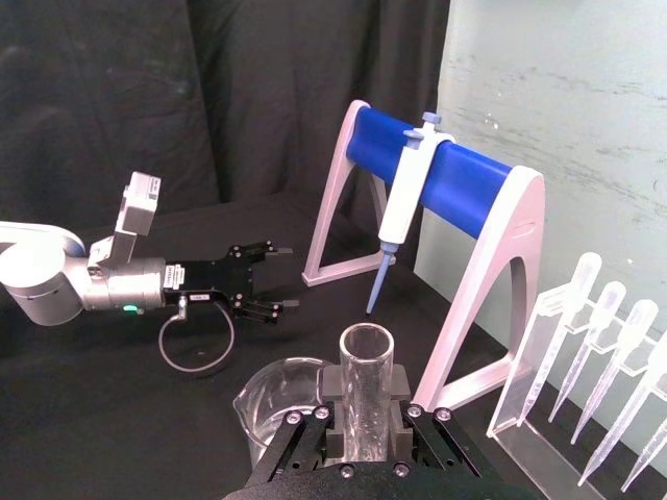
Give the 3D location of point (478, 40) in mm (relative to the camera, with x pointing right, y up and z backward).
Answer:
(281, 407, -785)

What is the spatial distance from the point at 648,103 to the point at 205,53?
710 mm

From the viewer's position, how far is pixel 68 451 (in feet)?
1.327

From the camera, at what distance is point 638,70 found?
0.576 meters

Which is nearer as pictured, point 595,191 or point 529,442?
point 529,442

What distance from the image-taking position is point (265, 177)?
2.963 feet

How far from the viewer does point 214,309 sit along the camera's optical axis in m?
0.584

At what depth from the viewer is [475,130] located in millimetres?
843

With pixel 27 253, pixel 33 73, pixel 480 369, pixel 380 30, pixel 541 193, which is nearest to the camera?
pixel 541 193

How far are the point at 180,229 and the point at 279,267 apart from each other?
23.5 centimetres

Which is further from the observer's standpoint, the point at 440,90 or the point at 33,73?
the point at 440,90

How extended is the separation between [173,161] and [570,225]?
28.99 inches

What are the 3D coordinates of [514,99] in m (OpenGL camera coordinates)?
(0.334, 0.279, -0.750)

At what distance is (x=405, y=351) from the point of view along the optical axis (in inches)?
21.03

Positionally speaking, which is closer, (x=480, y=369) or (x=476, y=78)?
(x=480, y=369)

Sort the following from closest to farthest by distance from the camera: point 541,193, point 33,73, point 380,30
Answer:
point 541,193 < point 33,73 < point 380,30

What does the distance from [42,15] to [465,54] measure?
0.729 meters

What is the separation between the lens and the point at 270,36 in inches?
29.73

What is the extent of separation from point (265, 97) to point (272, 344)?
20.07 inches

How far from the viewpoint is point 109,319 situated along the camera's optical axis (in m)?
0.563

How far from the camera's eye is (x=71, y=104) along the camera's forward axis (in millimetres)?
673

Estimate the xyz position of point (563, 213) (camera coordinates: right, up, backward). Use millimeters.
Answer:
(407, 67, -721)

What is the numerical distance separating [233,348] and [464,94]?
0.679m
